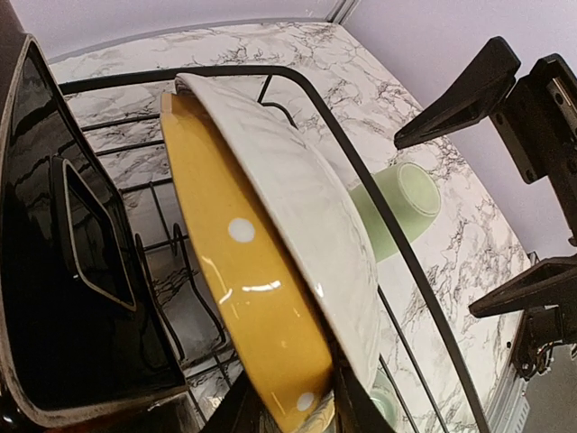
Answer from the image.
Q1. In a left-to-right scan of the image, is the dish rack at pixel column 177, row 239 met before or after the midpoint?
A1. before

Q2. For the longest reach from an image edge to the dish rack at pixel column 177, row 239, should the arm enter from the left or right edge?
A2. right

